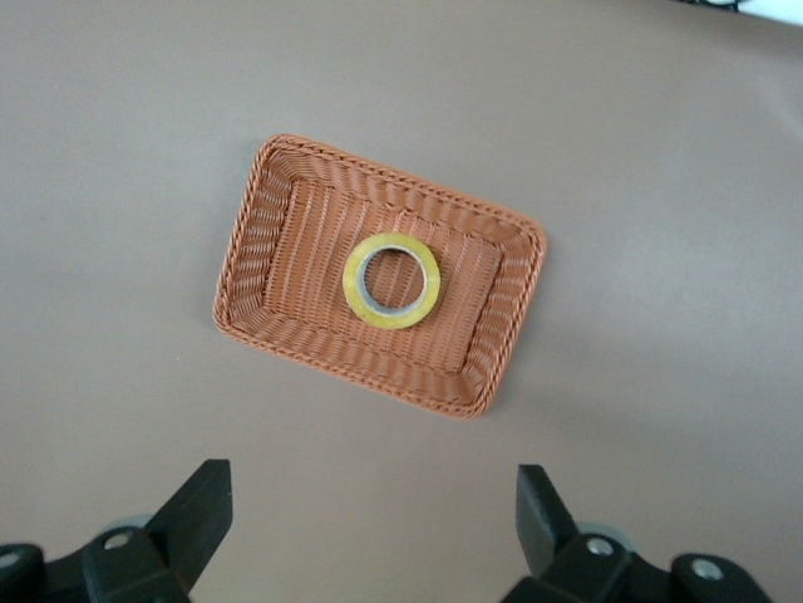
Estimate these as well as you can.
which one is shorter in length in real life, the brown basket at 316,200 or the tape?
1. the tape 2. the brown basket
1

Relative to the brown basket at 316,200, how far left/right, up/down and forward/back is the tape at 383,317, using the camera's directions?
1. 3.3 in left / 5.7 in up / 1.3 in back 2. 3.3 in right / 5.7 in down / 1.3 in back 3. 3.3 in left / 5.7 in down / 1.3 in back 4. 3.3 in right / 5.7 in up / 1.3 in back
2

